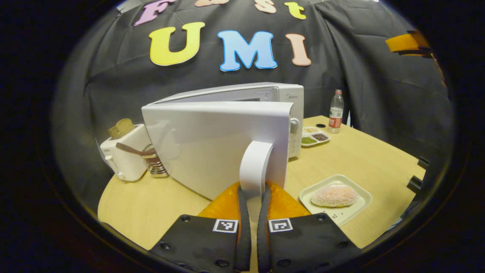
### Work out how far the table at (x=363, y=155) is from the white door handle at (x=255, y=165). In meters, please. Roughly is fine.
0.52 meters

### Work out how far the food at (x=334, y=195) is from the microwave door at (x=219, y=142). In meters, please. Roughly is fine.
0.29 meters

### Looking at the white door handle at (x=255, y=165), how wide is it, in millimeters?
23 millimeters

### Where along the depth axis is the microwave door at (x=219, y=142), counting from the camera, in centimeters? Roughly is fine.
15 centimeters

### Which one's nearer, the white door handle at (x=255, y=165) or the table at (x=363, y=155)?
The white door handle

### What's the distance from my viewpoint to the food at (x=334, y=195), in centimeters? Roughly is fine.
23 centimeters

